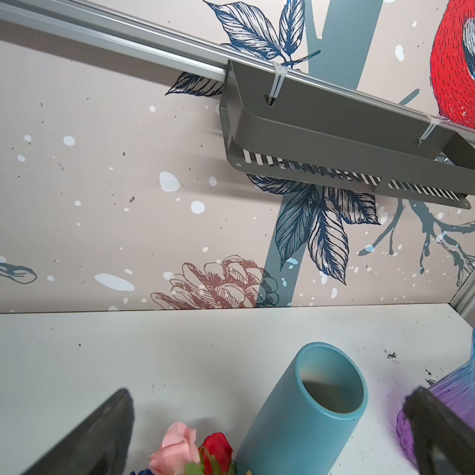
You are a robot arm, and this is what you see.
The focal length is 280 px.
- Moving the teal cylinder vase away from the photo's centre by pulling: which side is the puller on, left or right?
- right
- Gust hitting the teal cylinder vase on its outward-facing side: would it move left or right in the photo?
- left
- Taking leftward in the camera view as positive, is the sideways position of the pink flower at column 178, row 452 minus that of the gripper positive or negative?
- positive
